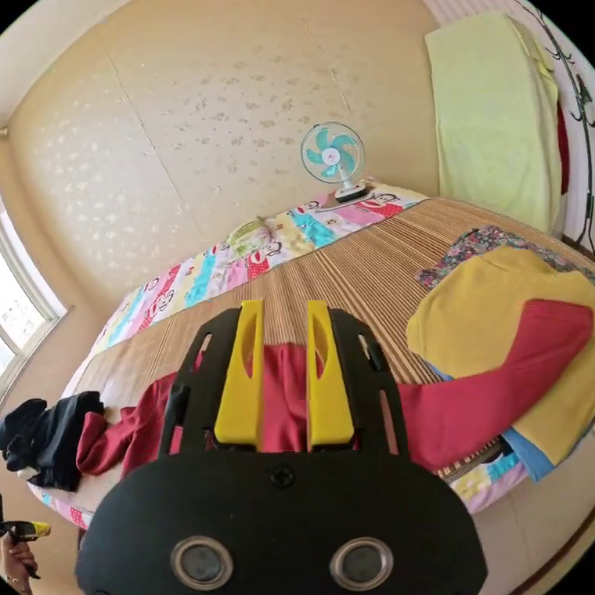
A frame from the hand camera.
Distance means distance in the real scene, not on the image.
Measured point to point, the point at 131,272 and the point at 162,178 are 3ft apart.
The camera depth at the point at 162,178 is 5ft.
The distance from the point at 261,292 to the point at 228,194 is 4ft.
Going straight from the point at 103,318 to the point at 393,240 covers 9ft.
